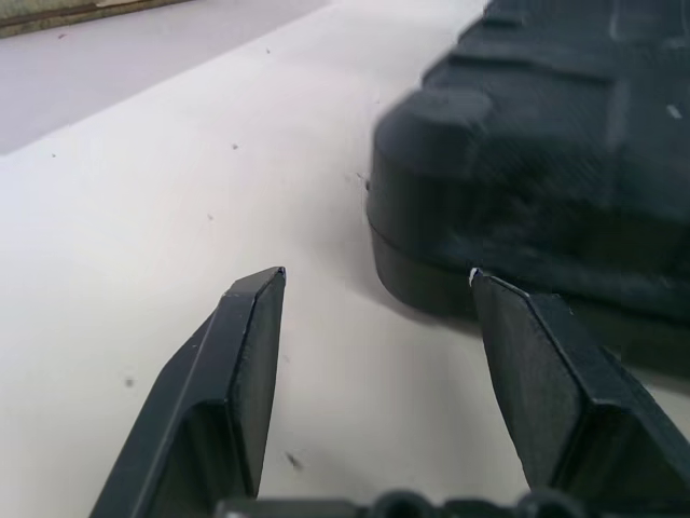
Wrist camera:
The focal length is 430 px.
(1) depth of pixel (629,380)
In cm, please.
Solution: I'd say 6.2 centimeters.
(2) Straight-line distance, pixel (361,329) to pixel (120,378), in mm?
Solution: I'd say 67 millimeters.
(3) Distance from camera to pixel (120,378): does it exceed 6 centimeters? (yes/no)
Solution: Yes.
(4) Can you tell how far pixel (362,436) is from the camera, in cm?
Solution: Roughly 10.0 centimeters.
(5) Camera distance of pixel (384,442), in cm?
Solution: The depth is 9.8 centimeters.
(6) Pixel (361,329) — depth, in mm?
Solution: Roughly 126 millimeters.
